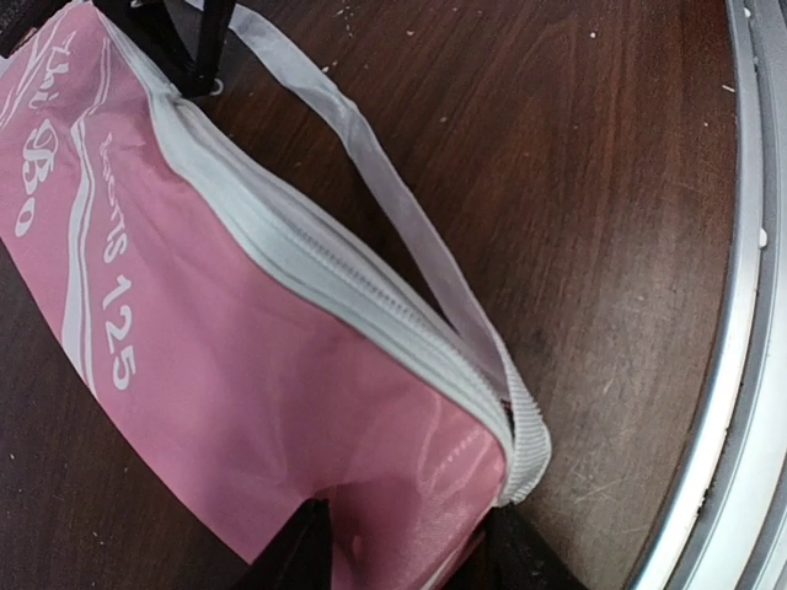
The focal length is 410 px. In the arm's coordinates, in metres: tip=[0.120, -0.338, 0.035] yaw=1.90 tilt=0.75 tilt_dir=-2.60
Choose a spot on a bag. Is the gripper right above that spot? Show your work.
Bag: at (272, 369)
Spot straight below the gripper: (413, 516)
Error right in the image ≈ -0.048 m
Error up in the image ≈ 0.042 m
Image right, in the arm's axes = (cos(yaw), sin(yaw)) = (cos(1.90), sin(1.90)) = (-0.323, 0.946)
Image up, in the arm's axes = (-sin(yaw), cos(yaw)) = (-0.946, -0.323)
Move = error right × image right + error up × image up = -0.048 × (-0.323, 0.946) + 0.042 × (-0.946, -0.323) = (-0.024, -0.059) m
New position = tip + move = (0.120, -0.338) + (-0.024, -0.059) = (0.096, -0.397) m
Distance to move = √((-0.024)² + (-0.059)²) = 0.064 m
Lined up (within 0.02 m)? 0.064 ≥ 0.02, so no
